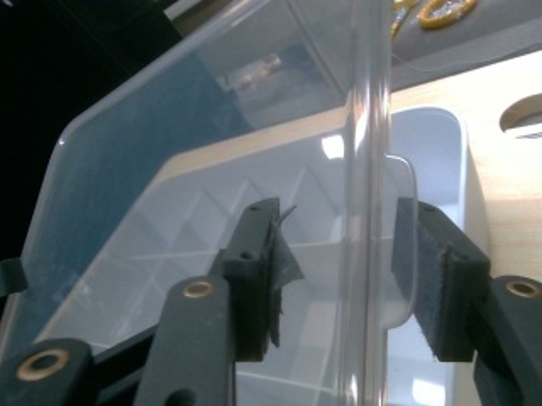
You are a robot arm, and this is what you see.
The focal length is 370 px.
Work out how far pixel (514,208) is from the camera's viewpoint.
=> 23.4 centimeters
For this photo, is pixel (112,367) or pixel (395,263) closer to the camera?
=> Pixel (112,367)
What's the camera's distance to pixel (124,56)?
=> 122.4 centimeters
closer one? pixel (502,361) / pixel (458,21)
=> Pixel (502,361)
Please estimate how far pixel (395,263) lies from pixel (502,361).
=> 3.2 centimeters
